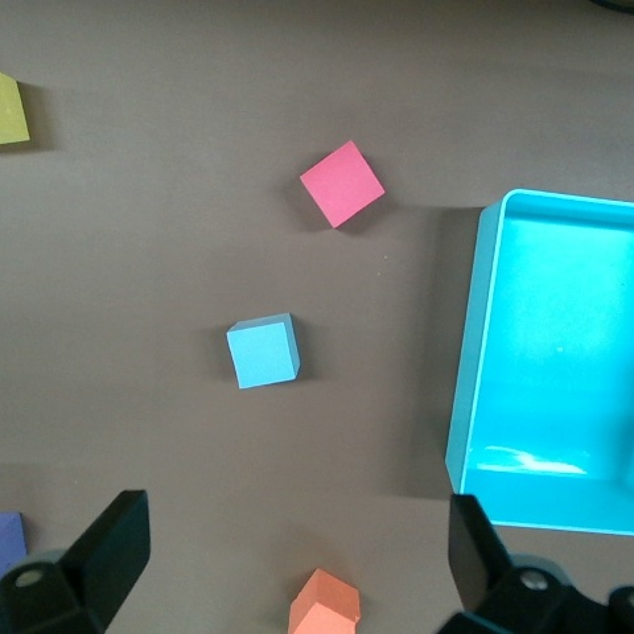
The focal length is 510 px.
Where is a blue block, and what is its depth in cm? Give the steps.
Pixel: (262, 344)
Edge pixels: (232, 357), (296, 345)
Span in the image = √((296 - 232)² + (357 - 345)²) = 65 px
Physical span ≈ 6.4 cm
Depth = focal length · physical span / span in the image = 510 · 6.4 / 65 = 50.2 cm
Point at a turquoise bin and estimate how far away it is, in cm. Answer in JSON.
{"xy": [605, 311], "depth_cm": 57.0}
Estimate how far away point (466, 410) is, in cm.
51.0
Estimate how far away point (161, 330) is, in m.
0.57
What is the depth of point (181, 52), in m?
0.52
